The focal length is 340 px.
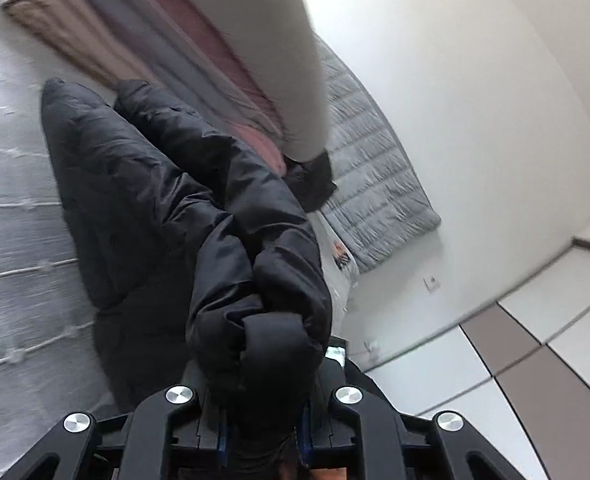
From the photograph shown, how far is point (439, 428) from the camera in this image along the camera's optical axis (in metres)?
0.066

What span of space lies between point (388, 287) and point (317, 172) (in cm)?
104.6

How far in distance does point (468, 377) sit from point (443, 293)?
2.267 feet

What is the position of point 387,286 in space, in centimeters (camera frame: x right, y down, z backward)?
(60.1, 29.9, -212.5)

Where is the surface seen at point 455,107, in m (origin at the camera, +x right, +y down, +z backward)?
(1.022, -0.821, -1.844)

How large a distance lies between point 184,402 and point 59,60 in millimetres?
605

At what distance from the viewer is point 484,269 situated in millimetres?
1990

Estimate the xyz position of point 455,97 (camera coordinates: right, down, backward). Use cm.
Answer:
(103.1, -88.8, -182.7)

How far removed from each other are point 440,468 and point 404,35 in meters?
2.318

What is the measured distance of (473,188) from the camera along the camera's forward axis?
1.921 metres

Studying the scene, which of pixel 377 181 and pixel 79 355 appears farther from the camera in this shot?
pixel 377 181

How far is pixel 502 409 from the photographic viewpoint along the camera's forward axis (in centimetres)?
108.0

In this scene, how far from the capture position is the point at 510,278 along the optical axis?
6.426 feet

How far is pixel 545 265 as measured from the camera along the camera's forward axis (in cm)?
188.1

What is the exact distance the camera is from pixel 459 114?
1.845 metres

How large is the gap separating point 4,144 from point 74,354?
231 millimetres

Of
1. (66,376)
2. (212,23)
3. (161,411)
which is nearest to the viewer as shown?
(161,411)

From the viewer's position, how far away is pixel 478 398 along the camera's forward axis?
1.259 m

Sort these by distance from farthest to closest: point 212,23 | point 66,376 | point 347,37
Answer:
point 347,37 > point 212,23 > point 66,376

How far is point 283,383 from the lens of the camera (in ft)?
0.238

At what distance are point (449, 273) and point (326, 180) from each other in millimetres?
1141

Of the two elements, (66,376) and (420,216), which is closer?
(66,376)

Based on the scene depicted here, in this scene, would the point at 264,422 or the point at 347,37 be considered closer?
the point at 264,422
